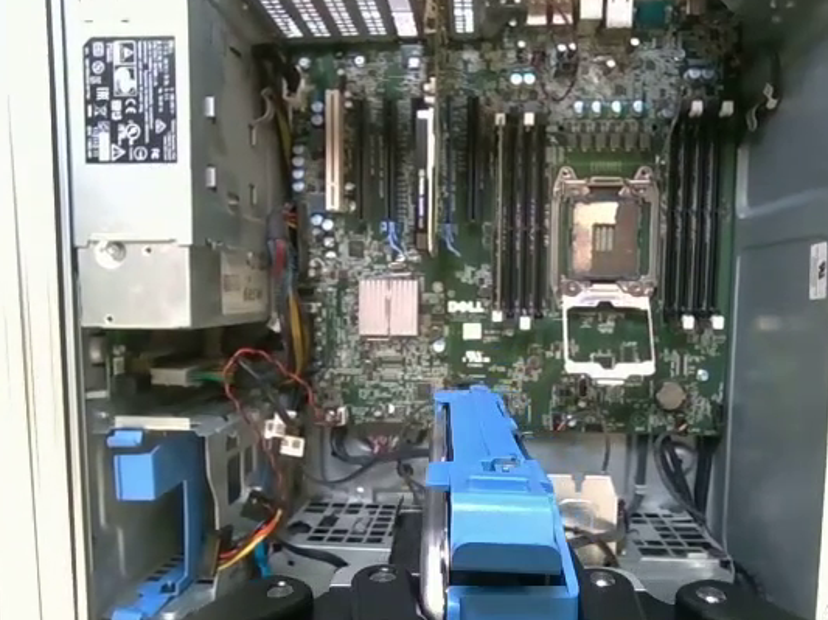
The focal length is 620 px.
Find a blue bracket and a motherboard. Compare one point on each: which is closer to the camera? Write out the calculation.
Blue bracket: pixel (507, 525), depth ≈ 10.3 cm
Motherboard: pixel (513, 196), depth ≈ 45.1 cm
Compare the depths: 10.3 < 45.1
Answer: blue bracket
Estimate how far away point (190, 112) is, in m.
0.321
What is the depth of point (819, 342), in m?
0.331
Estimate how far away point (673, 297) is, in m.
0.450
